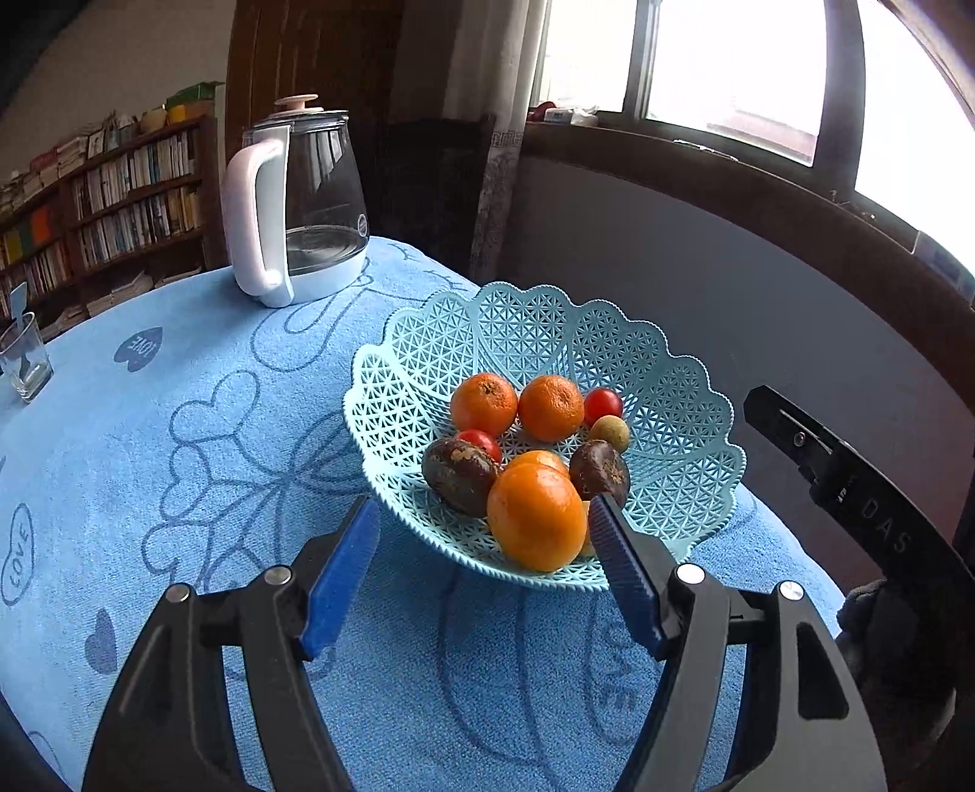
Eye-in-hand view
The light blue lattice fruit basket appears at a camera distance of 0.214 metres.
Between the small tan fruit and the large orange, the lens is nearest to the large orange.
A grasp on the large orange requires a jaw opening of about 0.037 metres.
